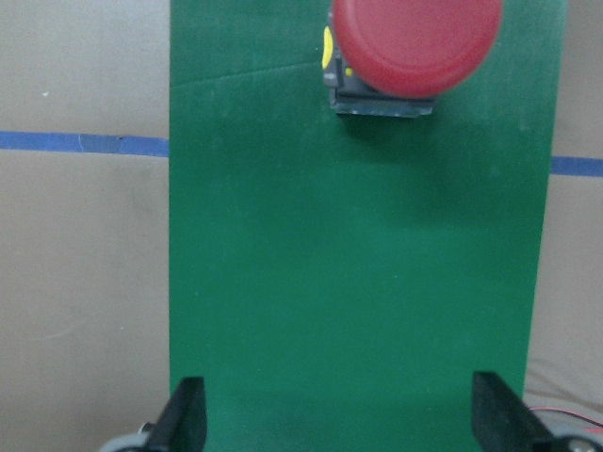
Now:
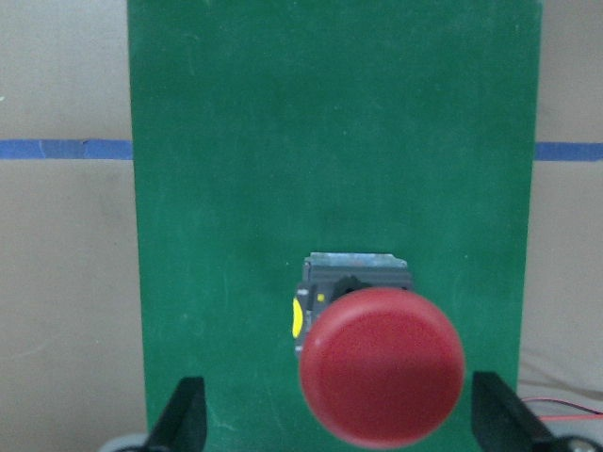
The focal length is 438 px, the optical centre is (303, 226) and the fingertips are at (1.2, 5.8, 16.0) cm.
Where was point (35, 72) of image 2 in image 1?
[78, 70]
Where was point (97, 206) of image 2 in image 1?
[129, 199]
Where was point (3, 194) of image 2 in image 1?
[41, 183]
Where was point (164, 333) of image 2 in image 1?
[189, 320]
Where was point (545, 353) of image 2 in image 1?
[556, 365]
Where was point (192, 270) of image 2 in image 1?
[219, 261]
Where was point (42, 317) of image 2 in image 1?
[71, 302]
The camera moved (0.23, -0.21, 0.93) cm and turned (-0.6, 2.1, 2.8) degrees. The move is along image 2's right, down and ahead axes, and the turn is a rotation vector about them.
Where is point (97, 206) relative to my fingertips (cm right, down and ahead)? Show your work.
Same point in image 1: (129, 199)
Lens distortion: small
Corrected for the turn = (129, 199) rotated by (0.6, -2.1, -2.8) degrees = (109, 203)
Shift in x = 109 - 97 = 12 px
Pixels from centre = 109 - 303 = -194 px
Depth = (focal length * move right - pixels from centre * move ahead) / shift = (438 * 0.23 - (-194) * 0.93) / 12 = (100.74 - (-180.42)) / 12 = 281.16 / 12 = 23.4 cm
Right of the camera = (x - centre x) * depth / focal length = (97 - 303) * 23.4 / 438 = -11.0 cm
Down from the camera = (y - centre y) * depth / focal length = (206 - 226) * 23.4 / 438 = -1.1 cm
Offset = (right, down, depth) - fingertips = (-11.0, -1.1, 23.4) - (1.2, 5.8, 16.0) = (-12.2, -6.9, 7.4) cm
Would closing now pinch that exact spot? no
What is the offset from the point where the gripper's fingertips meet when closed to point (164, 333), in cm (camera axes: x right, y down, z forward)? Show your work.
Same point in image 1: (189, 320)
Lens distortion: small
Corrected for the turn = (189, 320) rotated by (0.6, -2.1, -2.8) degrees = (177, 322)
Shift in x = 177 - 164 = 13 px
Pixels from centre = 177 - 303 = -126 px
Depth = (focal length * move right - pixels from centre * move ahead) / shift = (438 * 0.23 - (-126) * 0.93) / 13 = (100.74 - (-117.18)) / 13 = 217.92 / 13 = 16.8 cm
Right of the camera = (x - centre x) * depth / focal length = (164 - 303) * 16.8 / 438 = -5.3 cm
Down from the camera = (y - centre y) * depth / focal length = (333 - 226) * 16.8 / 438 = 4.1 cm
Offset = (right, down, depth) - fingertips = (-5.3, 4.1, 16.8) - (1.2, 5.8, 16.0) = (-6.5, -1.7, 0.8) cm
Would closing now pinch that exact spot? no
